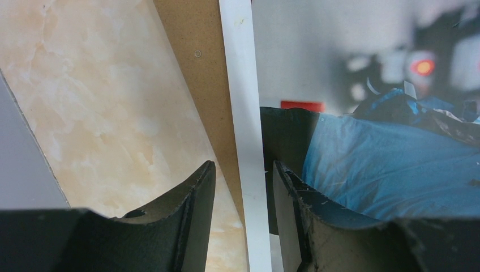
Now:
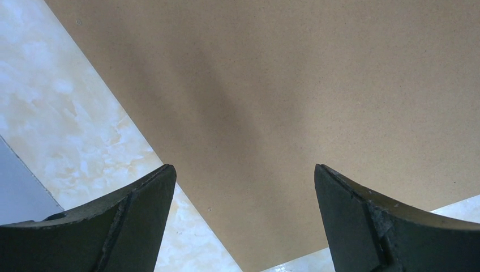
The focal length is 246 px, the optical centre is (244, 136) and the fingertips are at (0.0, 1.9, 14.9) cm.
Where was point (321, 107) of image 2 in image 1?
out of view
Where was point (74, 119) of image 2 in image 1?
[148, 167]
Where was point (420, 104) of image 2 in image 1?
out of view
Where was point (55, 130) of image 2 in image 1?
[119, 175]
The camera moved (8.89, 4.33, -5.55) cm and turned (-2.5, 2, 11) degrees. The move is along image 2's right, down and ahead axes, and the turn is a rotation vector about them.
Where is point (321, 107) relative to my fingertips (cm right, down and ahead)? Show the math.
Same point in image 1: out of view, so can't triangulate
Depth ≈ 20.9 cm
Right of the camera = (x - centre x) * depth / focal length = (321 - 244) * 20.9 / 246 = 6.5 cm
Down from the camera = (y - centre y) * depth / focal length = (107 - 136) * 20.9 / 246 = -2.5 cm
Offset = (right, down, depth) - fingertips = (6.5, -2.5, 20.9) - (0.0, 1.9, 14.9) = (6.5, -4.4, 6.0) cm
Between the fingers? no
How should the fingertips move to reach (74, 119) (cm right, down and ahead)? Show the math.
Same point in image 1: (148, 167)
Lens distortion: small
With the camera's turn undone = (148, 167) rotated by (2.5, -2, -11) degrees = (145, 175)
Parallax in x = 145 - 74 = 71 px
Pixels from centre = 145 - 244 = -99 px
Depth = (focal length * move right - pixels from centre * move ahead) / parallax = (246 * 8.89 - (-99) * (-5.55)) / 71 = (2186.94 - 549.45) / 71 = 1637.49 / 71 = 23.1 cm
Right of the camera ≈ -16.2 cm
Down from the camera ≈ -1.6 cm
Offset = (right, down, depth) - fingertips = (-16.2, -1.6, 23.1) - (0.0, 1.9, 14.9) = (-16.2, -3.5, 8.2) cm
Between the fingers? no
